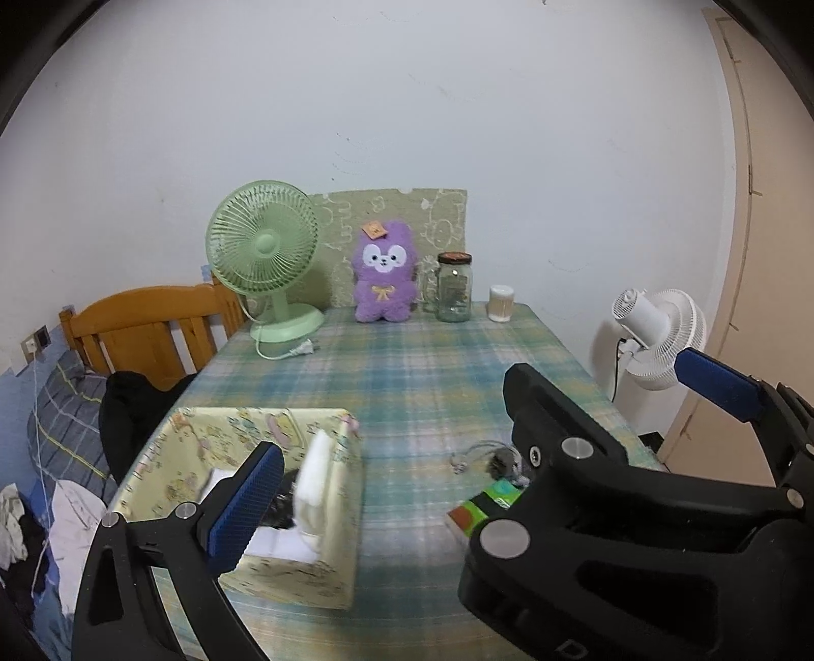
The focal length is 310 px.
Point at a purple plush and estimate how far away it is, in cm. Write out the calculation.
Pixel: (382, 262)
Edges: (354, 271), (413, 270)
Span in pixels = sqrt((413 - 354)**2 + (271 - 270)**2) = 59 px
True span ~ 12.6 cm
Depth = focal length * true span / span in pixels = 310 * 12.6 / 59 = 66.2 cm
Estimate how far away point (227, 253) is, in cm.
45.8
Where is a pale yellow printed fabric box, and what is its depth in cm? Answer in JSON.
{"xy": [196, 441], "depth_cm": 27.5}
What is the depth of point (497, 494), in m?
0.272
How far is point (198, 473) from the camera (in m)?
0.270
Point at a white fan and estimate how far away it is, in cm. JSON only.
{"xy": [665, 322], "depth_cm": 60.1}
